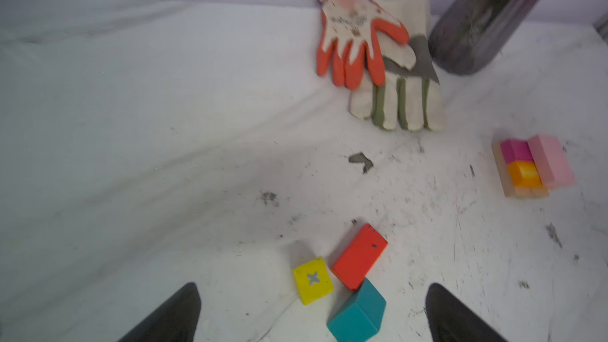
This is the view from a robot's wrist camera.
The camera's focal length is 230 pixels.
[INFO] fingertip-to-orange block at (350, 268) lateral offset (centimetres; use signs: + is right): 4
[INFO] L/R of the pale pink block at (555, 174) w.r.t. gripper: right
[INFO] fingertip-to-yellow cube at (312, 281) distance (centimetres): 12
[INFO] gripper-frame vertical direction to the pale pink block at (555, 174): down
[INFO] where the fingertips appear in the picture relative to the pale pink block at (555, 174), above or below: below
